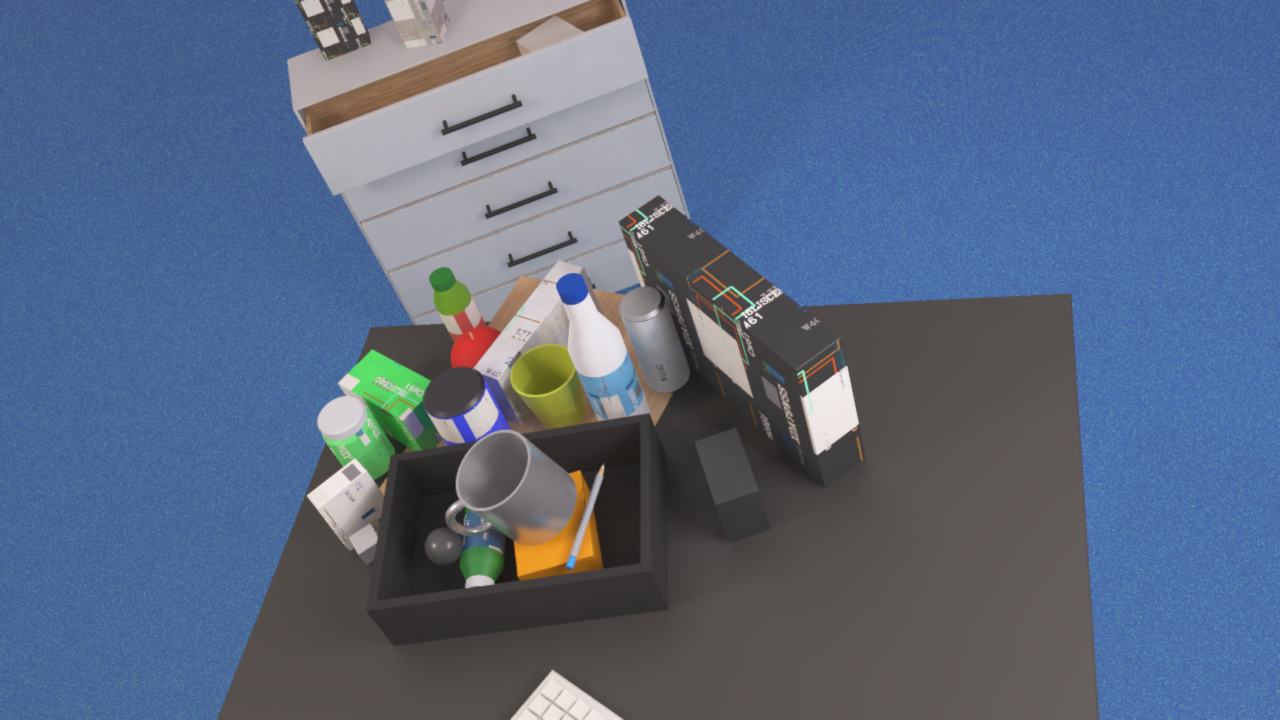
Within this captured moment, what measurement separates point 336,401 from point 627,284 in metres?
1.40

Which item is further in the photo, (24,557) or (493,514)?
(24,557)

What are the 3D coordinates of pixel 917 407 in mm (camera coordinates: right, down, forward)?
(303, 52, 1397)

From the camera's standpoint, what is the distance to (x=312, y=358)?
116.50 inches

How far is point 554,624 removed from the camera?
1330 millimetres

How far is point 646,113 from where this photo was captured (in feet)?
8.32

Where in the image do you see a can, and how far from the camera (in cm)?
(462, 406), 141.4 cm

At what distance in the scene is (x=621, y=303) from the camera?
1.42m

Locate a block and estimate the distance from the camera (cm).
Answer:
(732,485), 130.3 cm

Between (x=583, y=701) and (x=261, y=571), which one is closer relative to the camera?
(x=583, y=701)

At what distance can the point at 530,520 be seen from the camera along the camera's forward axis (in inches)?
51.13

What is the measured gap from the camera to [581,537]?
1.33 m

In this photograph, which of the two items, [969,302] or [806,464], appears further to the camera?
[969,302]

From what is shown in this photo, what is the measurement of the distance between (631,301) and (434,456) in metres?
0.28

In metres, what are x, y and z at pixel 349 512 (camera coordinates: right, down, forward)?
(-0.325, 0.170, 1.432)

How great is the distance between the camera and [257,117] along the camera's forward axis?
3.70 meters

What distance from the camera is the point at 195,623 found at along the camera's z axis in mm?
2534

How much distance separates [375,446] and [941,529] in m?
0.65

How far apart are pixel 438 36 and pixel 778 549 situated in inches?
55.02
